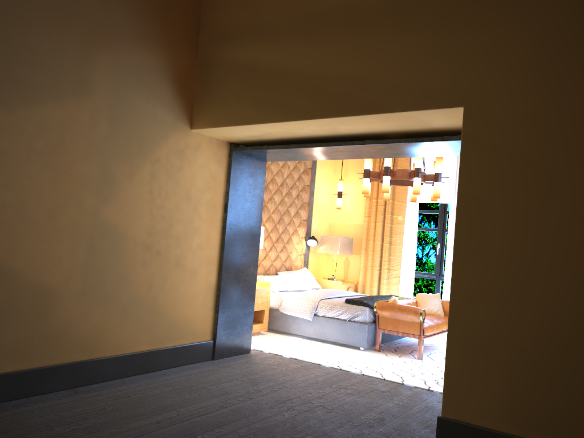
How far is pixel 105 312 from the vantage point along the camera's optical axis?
402 centimetres

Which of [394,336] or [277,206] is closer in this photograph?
[394,336]

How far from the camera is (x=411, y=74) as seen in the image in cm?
352

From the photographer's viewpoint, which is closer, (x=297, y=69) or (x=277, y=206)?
(x=297, y=69)

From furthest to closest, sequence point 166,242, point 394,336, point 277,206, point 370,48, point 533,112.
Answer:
1. point 277,206
2. point 394,336
3. point 166,242
4. point 370,48
5. point 533,112

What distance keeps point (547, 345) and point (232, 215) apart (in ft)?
10.4

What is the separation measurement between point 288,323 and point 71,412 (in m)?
3.67

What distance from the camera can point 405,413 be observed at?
3.86 m

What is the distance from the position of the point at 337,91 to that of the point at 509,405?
2448 millimetres

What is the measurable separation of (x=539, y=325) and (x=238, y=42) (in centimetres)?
329

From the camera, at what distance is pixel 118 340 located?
4.14m

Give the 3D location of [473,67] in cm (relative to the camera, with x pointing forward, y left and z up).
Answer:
(329, -118, 105)

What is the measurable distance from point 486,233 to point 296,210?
204 inches

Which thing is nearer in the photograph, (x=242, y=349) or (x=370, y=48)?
(x=370, y=48)

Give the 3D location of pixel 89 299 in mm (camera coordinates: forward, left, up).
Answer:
(3895, 1562, -535)

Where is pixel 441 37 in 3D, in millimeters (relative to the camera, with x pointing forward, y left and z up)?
(3421, -1009, 1297)

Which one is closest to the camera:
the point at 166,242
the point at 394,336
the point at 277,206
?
the point at 166,242

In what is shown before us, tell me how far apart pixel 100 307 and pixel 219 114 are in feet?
6.33

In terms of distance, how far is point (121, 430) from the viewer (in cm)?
308

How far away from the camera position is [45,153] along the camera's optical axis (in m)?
3.55

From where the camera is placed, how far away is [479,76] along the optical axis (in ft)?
10.7

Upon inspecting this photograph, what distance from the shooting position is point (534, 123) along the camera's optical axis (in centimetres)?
306

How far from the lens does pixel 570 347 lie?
2866 mm
